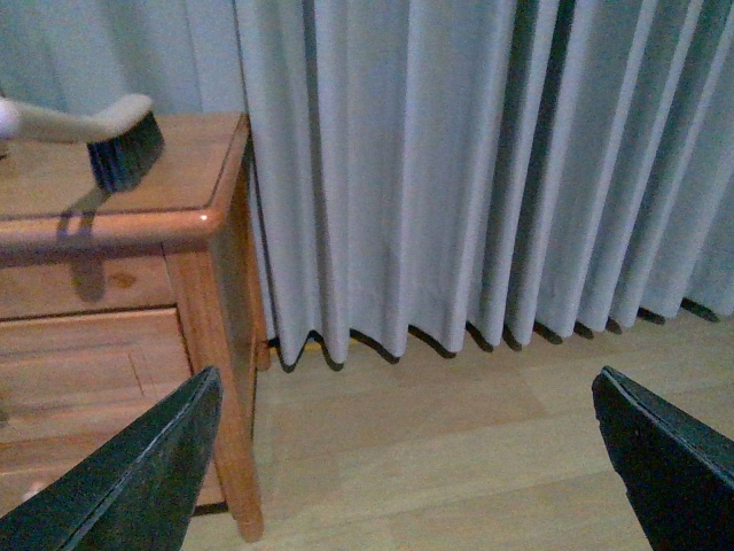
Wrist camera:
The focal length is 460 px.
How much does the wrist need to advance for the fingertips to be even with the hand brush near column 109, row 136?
~0.343 meters.

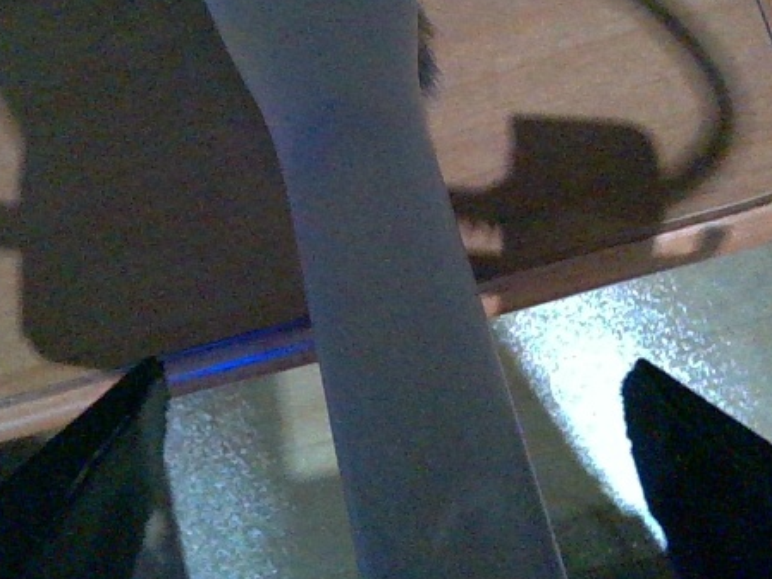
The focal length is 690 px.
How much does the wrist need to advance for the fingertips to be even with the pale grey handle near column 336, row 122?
~0.017 meters.

